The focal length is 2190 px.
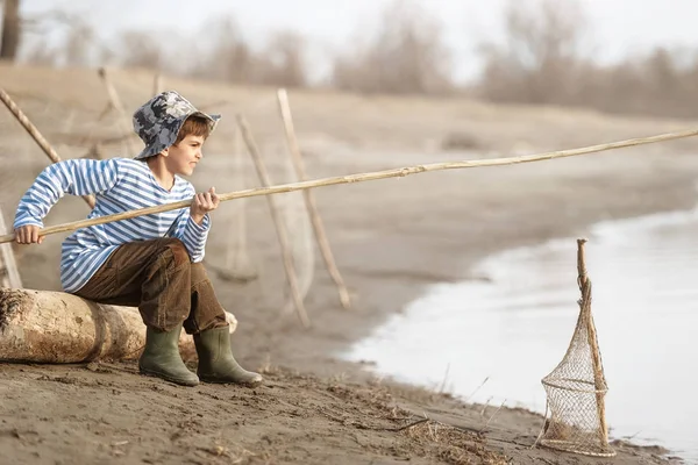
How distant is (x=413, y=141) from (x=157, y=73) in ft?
102

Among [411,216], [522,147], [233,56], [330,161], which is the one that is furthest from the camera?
[233,56]

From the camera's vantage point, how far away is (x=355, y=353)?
663 inches

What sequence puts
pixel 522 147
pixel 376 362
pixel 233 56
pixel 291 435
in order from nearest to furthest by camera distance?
pixel 291 435 < pixel 376 362 < pixel 522 147 < pixel 233 56

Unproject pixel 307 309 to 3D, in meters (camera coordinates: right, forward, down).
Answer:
(-0.38, 20.22, 0.71)

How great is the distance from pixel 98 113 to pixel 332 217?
1313cm

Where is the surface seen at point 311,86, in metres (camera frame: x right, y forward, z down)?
(-1.13, 65.37, -4.36)

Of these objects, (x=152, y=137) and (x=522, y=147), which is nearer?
(x=152, y=137)

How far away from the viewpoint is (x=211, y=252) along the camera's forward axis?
75.3 feet

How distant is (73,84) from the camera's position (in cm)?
3005

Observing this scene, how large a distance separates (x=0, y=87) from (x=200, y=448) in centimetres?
534

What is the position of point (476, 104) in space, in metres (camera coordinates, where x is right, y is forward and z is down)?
(3.60, 62.00, -3.64)

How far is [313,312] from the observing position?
20047 millimetres

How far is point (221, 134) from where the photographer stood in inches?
1231

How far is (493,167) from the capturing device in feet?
142

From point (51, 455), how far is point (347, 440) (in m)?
1.69

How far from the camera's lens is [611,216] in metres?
38.4

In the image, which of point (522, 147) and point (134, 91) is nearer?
point (134, 91)

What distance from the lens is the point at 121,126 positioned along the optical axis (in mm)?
16547

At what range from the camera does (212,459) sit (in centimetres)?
744

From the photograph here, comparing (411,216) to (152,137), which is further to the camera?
(411,216)

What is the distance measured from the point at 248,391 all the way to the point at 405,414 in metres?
0.91

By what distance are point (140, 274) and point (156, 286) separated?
0.50 ft
